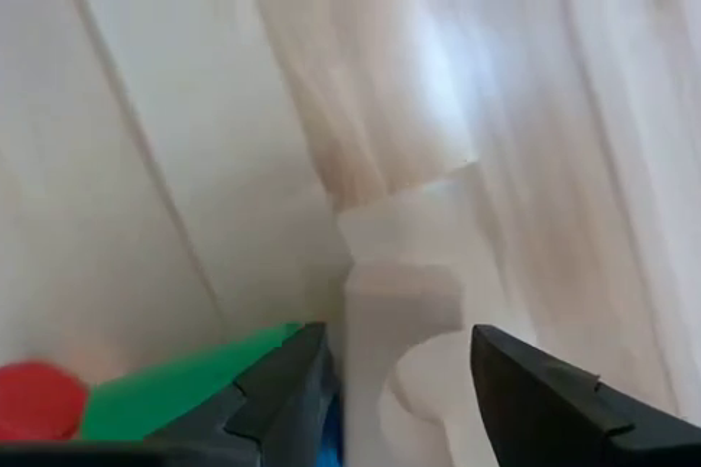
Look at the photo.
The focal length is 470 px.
Hey, are your fingertips off to the left of the red cylinder at column 23, row 401? (yes/no) no
Which one, the pale arch block at column 408, row 363 or the green block at column 185, row 386, is closer to the gripper's fingertips? the pale arch block
Should the gripper go down or up in the frame to widen its gap from the red cylinder at column 23, row 401? up
